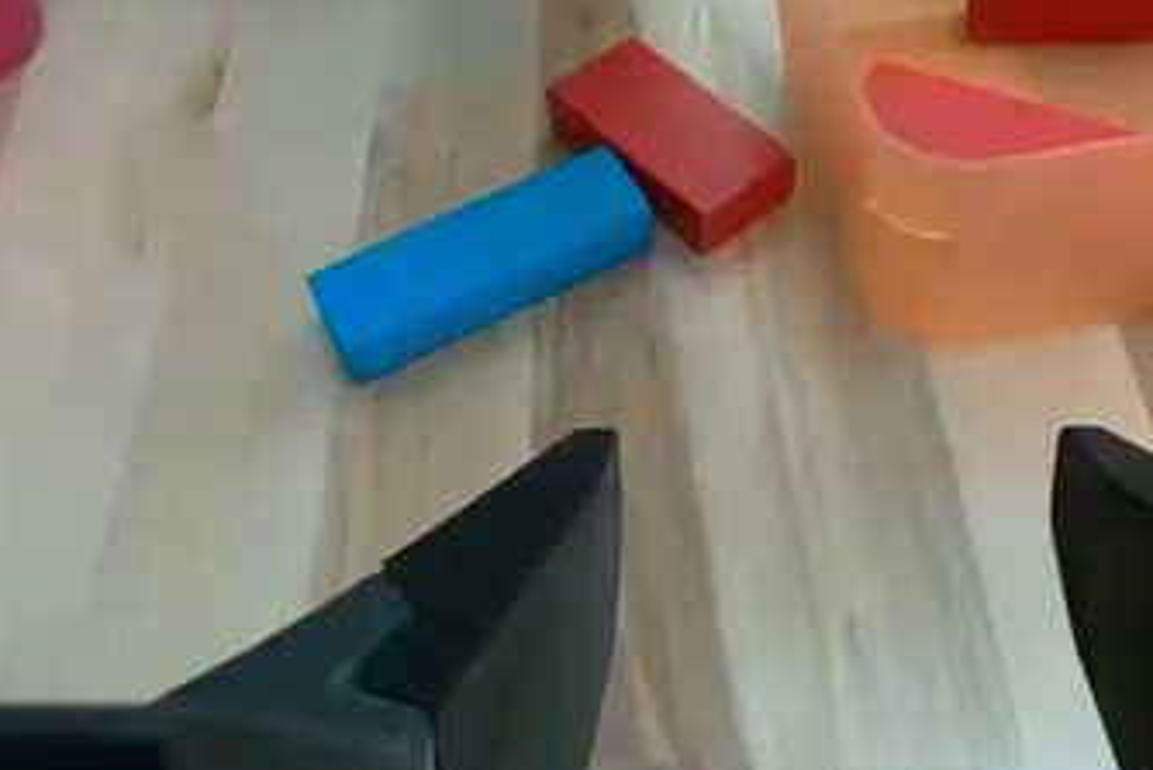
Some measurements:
In pixel coordinates with the origin at the top-left and y increasing downward, which has the larger y value: the blue block at pixel [429, 284] or the red block at pixel [716, 167]? Answer in JSON. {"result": "the blue block"}
A point further along the ray from the red block at pixel [716, 167] past the blue block at pixel [429, 284] lies on which side of the blue block at pixel [429, 284], left or right? Answer in JSON. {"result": "left"}
Reading the image from left to right, which do you come to first, the blue block at pixel [429, 284] or the red block at pixel [716, 167]? Answer in JSON. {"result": "the blue block"}
Reading the image from its top edge downward, does the red block at pixel [716, 167] come before the blue block at pixel [429, 284]? Answer in JSON. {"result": "yes"}
